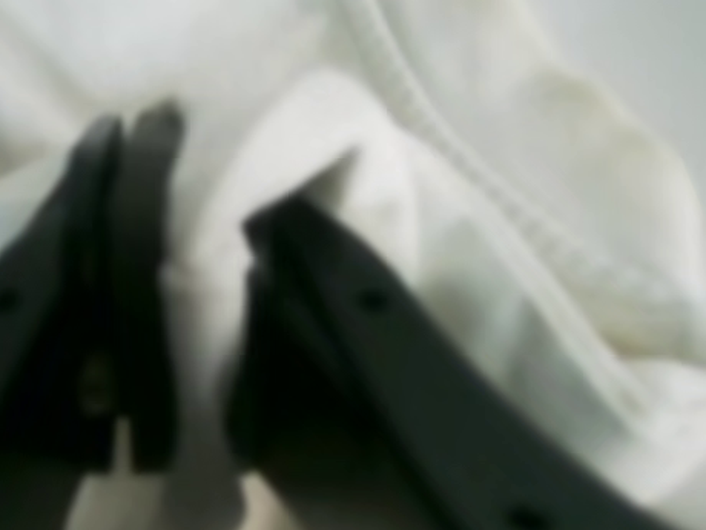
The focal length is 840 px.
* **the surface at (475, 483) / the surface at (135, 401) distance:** 5 cm
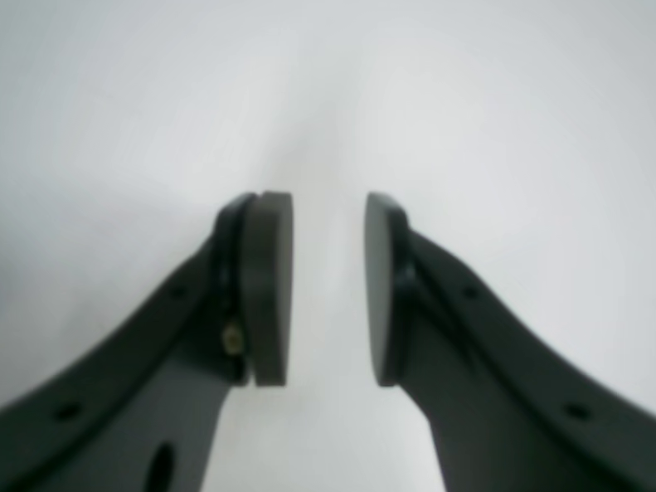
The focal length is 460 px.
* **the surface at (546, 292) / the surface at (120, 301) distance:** 21 cm
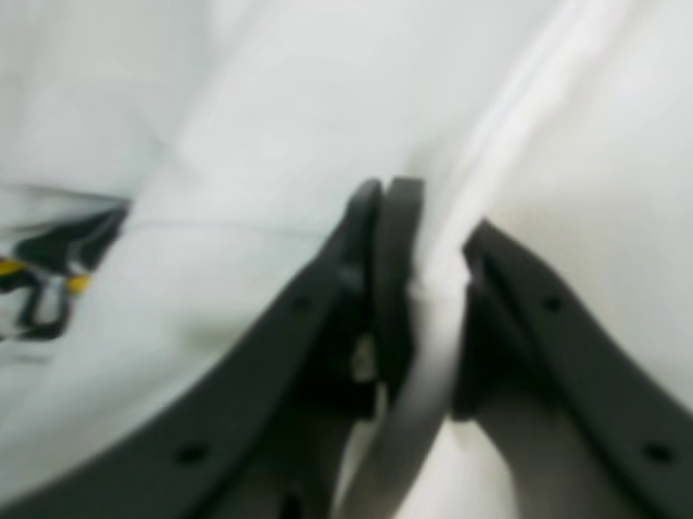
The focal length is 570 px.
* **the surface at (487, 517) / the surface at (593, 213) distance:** 8 cm
